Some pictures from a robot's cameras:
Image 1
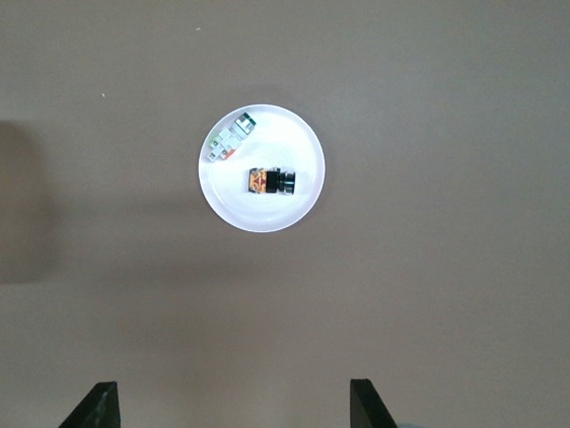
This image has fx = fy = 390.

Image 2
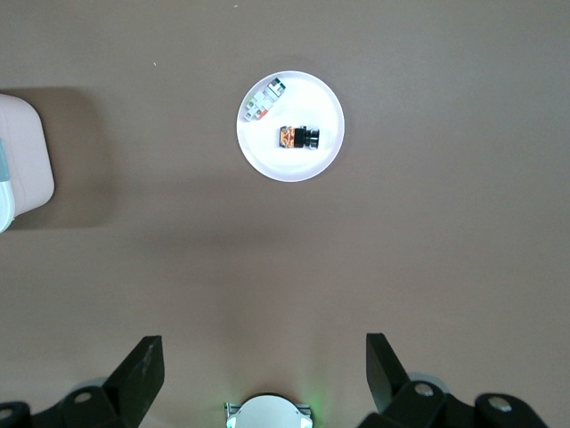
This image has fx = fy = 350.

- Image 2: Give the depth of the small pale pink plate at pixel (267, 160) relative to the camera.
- 618 mm.
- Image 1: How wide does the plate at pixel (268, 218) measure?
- 186 mm.
